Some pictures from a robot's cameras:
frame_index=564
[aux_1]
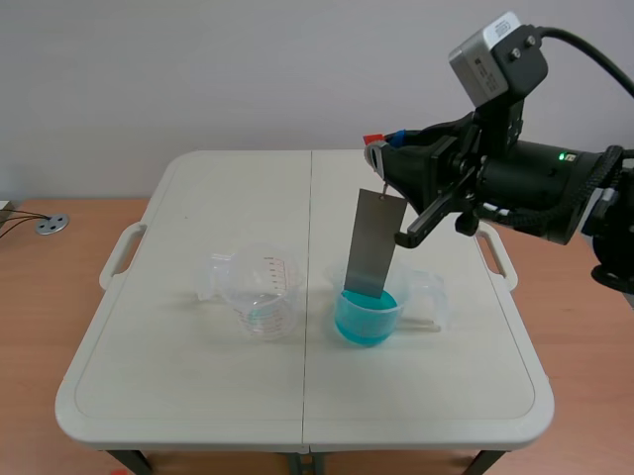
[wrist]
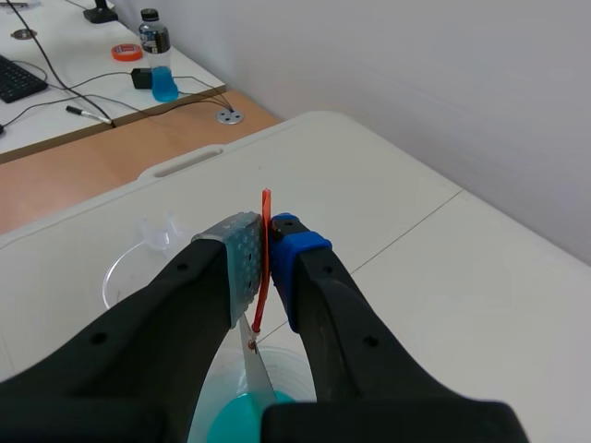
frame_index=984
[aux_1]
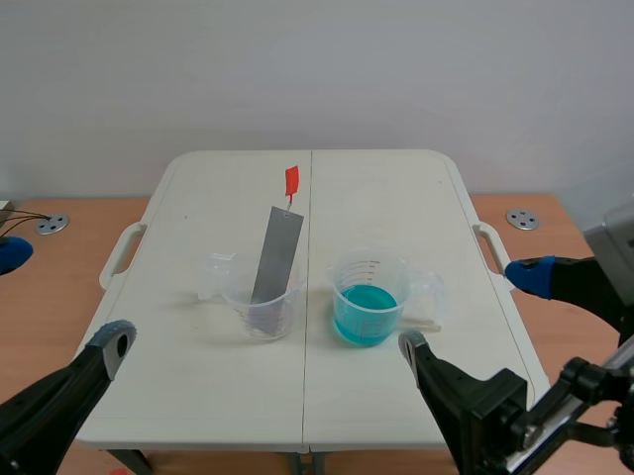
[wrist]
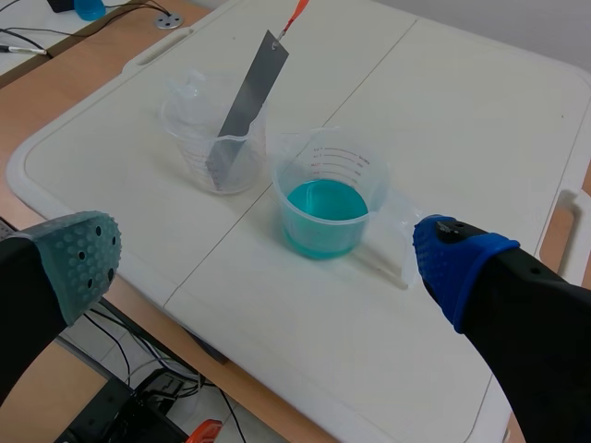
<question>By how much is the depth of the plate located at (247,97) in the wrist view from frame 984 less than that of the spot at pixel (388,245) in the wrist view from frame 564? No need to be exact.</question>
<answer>105 mm</answer>
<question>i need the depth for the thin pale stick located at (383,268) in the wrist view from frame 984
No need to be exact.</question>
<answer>339 mm</answer>
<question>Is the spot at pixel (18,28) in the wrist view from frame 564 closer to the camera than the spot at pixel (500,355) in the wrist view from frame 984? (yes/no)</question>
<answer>no</answer>
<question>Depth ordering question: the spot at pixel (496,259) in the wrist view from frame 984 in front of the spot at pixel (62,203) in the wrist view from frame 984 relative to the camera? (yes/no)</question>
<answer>yes</answer>
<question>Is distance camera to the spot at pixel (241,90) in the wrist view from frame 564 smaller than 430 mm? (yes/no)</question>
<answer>no</answer>
